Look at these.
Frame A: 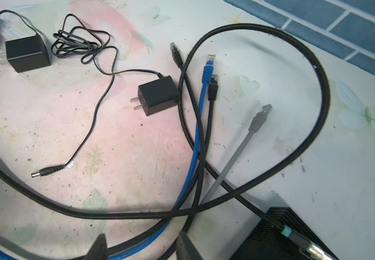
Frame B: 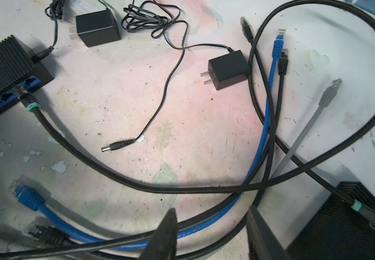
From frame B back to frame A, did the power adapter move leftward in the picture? yes
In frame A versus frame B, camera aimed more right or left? right
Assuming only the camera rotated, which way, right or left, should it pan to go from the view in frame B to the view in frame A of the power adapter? right
